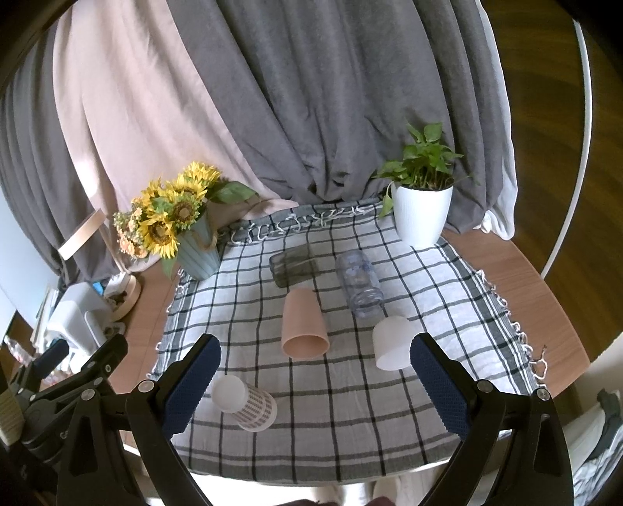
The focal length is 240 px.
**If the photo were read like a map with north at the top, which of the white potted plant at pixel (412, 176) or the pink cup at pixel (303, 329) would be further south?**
the pink cup

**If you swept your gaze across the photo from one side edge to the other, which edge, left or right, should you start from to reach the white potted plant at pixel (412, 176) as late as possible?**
left

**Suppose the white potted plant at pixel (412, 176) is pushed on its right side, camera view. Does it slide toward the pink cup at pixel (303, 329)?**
yes

